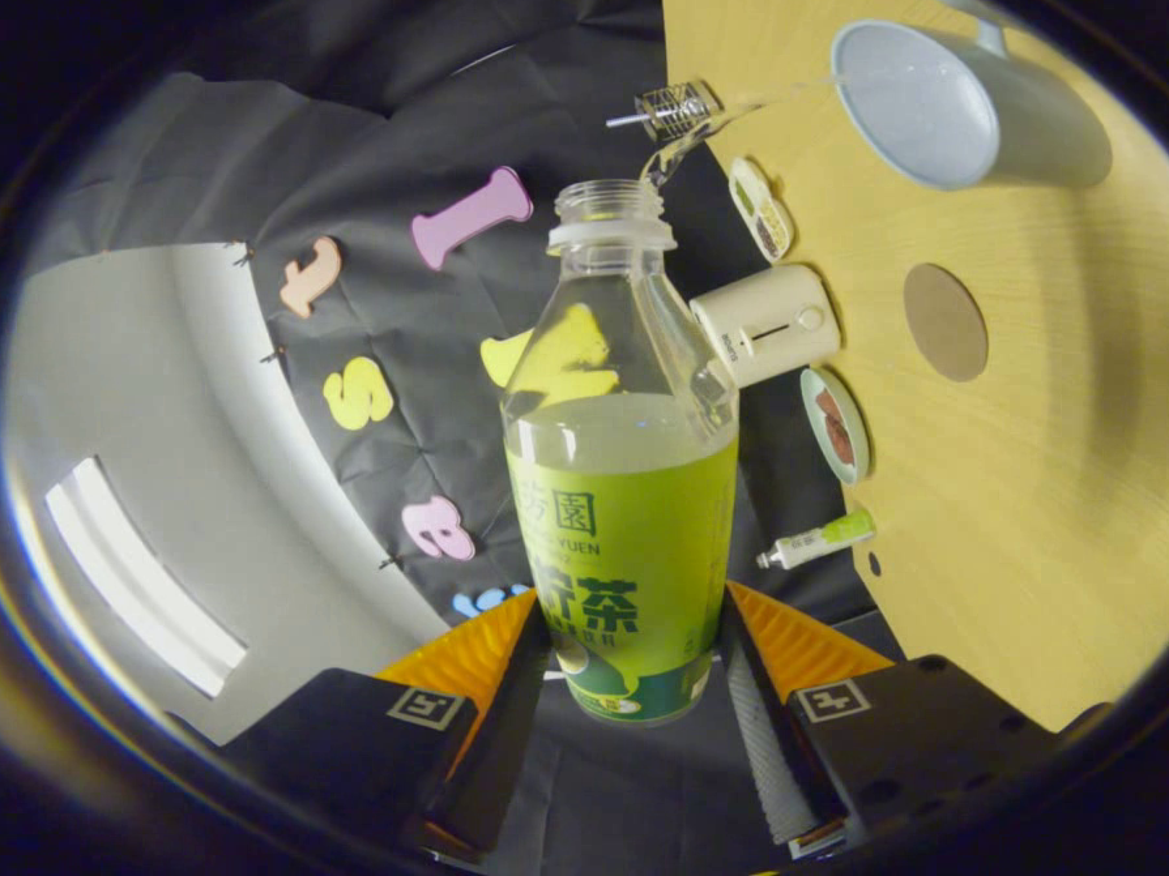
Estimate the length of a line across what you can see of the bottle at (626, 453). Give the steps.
Actual size ≈ 5.2 cm
Opposite edges: (507, 453), (736, 453)
Apparent size = 736 − 507 = 229 px
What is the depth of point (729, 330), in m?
0.54
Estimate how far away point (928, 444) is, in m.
0.43
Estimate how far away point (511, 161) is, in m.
0.67
